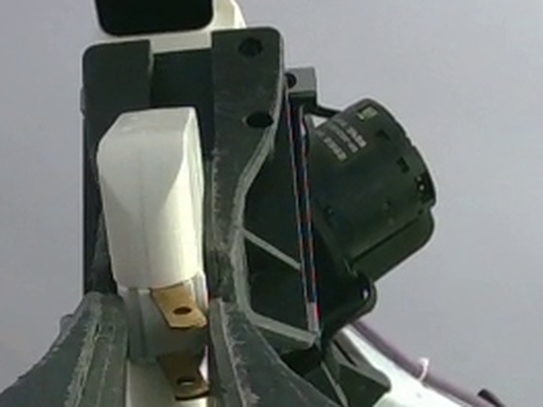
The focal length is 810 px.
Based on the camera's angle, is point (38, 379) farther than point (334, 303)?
No

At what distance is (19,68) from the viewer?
0.726 meters

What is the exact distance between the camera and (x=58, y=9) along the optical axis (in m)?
0.728

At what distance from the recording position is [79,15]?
2.401 ft

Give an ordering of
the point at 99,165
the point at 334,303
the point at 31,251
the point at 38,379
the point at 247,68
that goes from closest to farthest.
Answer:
the point at 38,379, the point at 99,165, the point at 247,68, the point at 334,303, the point at 31,251

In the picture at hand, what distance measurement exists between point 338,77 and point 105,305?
0.667 m

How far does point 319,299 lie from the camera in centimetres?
35.4

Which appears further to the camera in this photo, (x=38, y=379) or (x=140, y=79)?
(x=140, y=79)

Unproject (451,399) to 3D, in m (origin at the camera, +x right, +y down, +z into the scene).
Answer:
(0.099, 0.110, 0.460)

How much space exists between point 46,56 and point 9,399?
2.239 feet

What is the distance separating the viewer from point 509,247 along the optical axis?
82.7cm

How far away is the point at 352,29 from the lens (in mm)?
779

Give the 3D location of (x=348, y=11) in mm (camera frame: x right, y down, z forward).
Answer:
(71, -181, 776)

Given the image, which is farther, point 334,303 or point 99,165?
point 334,303

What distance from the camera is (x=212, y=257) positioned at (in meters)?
0.164

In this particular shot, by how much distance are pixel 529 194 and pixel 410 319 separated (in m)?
0.170

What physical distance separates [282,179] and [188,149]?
3.90 inches

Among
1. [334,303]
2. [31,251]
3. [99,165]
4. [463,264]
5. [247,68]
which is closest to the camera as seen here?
[99,165]

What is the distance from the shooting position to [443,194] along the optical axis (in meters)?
0.808

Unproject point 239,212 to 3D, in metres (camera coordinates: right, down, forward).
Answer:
(-0.008, 0.002, 0.189)

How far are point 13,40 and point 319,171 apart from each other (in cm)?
49.1

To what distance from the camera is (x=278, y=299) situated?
0.234 m

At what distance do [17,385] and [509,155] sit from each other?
77.1 cm
